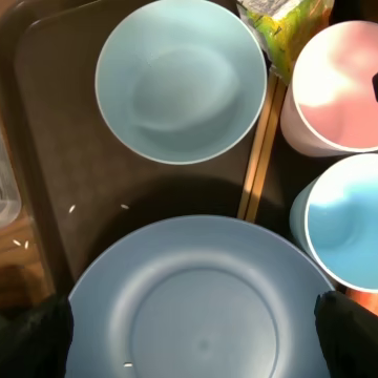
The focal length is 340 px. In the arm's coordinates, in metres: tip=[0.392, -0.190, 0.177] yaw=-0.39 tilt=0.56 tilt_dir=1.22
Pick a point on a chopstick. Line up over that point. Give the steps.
Chopstick: at (256, 158)
Going straight down, the gripper lands at: (198, 255)
Offset right in the image ≈ 0.047 m
Offset up in the image ≈ 0.079 m
Image right, in the arm's axes = (cos(yaw), sin(yaw)) = (cos(-0.39), sin(-0.39)) = (0.925, -0.380)
Image up, in the arm's axes = (-sin(yaw), cos(yaw)) = (0.380, 0.925)
Move = offset right × image right + offset up × image up = 0.047 × (0.925, -0.380) + 0.079 × (0.380, 0.925) = (0.073, 0.055) m
Target = tip + move = (0.392, -0.190) + (0.073, 0.055) = (0.465, -0.135) m
Length of the move = √(0.073² + 0.055²) = 0.091 m
Lined up before the move (within 0.02 m)? 0.091 ≥ 0.02, so no
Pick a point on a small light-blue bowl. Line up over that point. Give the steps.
Small light-blue bowl: at (179, 78)
Going straight down, the gripper lands at: (198, 255)
Offset right in the image ≈ -0.016 m
Offset up in the image ≈ 0.145 m
Image right, in the arm's axes = (cos(yaw), sin(yaw)) = (cos(-0.39), sin(-0.39)) = (0.925, -0.380)
Image up, in the arm's axes = (-sin(yaw), cos(yaw)) = (0.380, 0.925)
Move = offset right × image right + offset up × image up = -0.016 × (0.925, -0.380) + 0.145 × (0.380, 0.925) = (0.040, 0.140) m
Target = tip + move = (0.392, -0.190) + (0.040, 0.140) = (0.432, -0.050) m
Length of the move = √(0.040² + 0.140²) = 0.146 m
Lined up before the move (within 0.02 m)? 0.146 ≥ 0.02, so no
